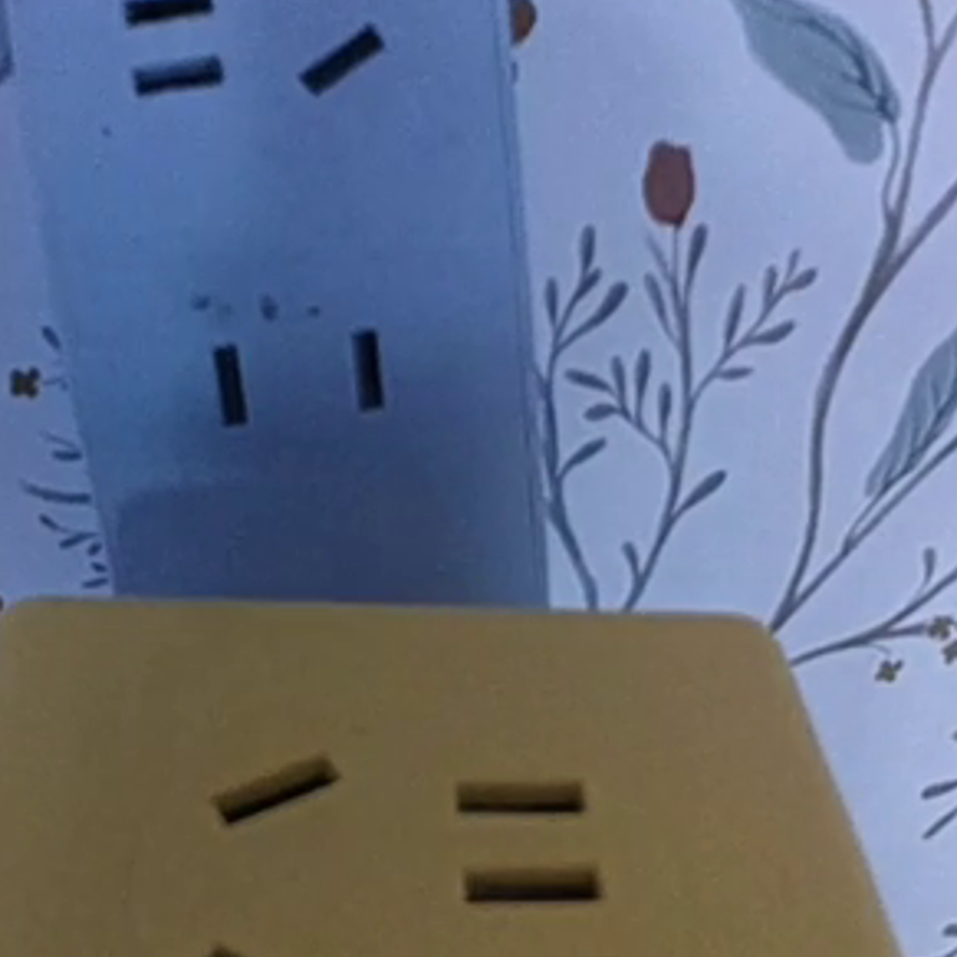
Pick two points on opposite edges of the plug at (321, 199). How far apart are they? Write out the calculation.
True size ≈ 4.2 cm
Edge pixels: (45, 222), (517, 184)
Apparent size = √((517 − 45)² + (222 − 184)²) = 474 px
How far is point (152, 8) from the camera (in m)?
0.087
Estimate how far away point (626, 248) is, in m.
0.123
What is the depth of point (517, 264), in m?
0.097
